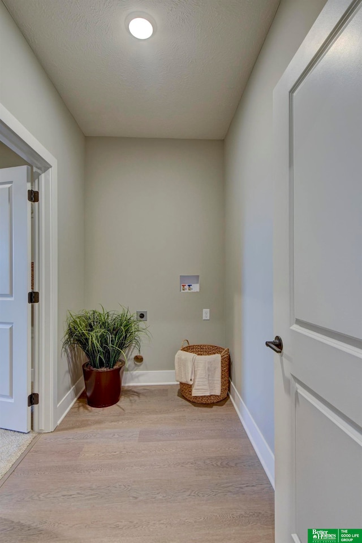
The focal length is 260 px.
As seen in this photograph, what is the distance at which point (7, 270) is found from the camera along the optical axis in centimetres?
189

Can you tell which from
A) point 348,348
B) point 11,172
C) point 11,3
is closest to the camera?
point 348,348

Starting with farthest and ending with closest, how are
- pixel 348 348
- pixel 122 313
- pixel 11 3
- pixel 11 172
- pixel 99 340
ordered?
pixel 122 313 → pixel 99 340 → pixel 11 172 → pixel 11 3 → pixel 348 348

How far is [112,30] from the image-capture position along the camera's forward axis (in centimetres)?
148

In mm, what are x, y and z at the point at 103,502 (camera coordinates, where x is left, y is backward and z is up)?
(390, -1312, -1165)

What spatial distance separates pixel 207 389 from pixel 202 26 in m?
2.50

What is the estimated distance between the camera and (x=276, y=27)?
1.38 metres

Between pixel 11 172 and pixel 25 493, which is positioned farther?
pixel 11 172

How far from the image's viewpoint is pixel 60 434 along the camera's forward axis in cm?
185

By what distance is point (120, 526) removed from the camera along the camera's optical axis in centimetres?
118

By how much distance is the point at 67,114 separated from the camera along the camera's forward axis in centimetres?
219

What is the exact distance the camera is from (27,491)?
1.37 m

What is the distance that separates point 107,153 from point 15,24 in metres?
1.25

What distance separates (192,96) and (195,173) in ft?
2.52

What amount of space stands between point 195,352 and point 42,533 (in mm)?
1653

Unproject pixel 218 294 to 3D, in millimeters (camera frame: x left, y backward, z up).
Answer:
(-392, -2748, -239)

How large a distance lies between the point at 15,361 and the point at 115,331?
2.52 feet

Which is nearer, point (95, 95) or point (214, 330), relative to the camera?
point (95, 95)

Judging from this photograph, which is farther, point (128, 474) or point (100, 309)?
point (100, 309)

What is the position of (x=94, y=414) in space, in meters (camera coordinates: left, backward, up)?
(0.70, -2.12, -1.17)

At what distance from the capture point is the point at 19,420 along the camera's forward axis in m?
1.85

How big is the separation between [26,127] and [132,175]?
120cm

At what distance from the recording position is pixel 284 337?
1.02 metres
